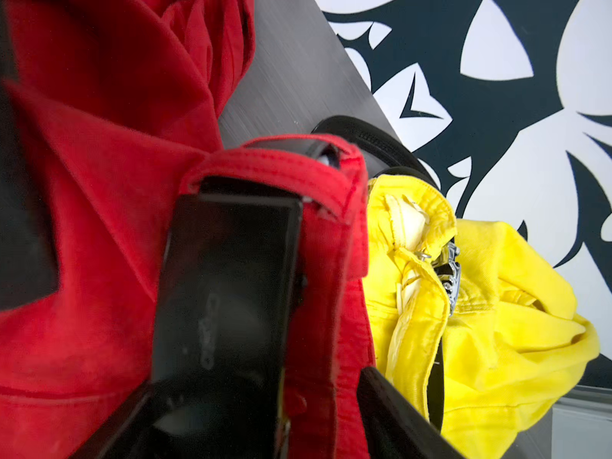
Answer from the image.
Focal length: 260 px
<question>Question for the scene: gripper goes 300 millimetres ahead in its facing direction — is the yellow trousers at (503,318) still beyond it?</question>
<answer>Nope</answer>
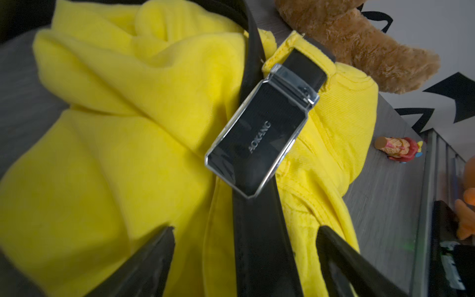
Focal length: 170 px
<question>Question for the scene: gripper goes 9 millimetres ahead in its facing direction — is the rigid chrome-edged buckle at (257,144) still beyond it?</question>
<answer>Yep</answer>
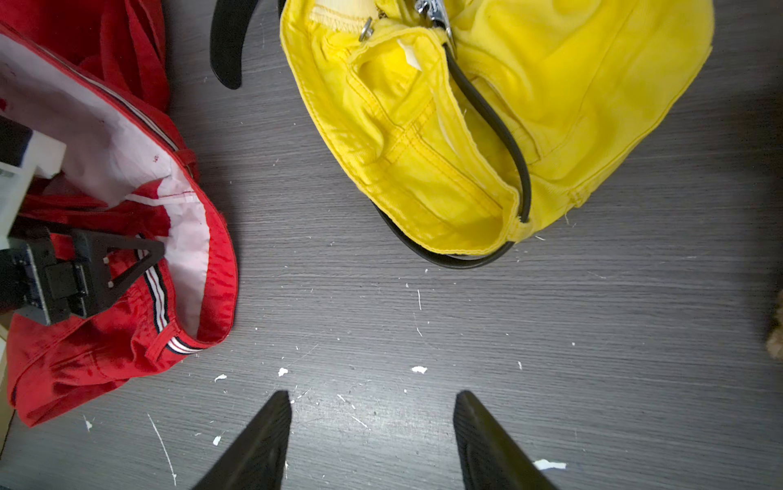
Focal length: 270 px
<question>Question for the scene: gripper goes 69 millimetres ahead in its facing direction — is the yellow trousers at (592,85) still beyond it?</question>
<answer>Yep</answer>
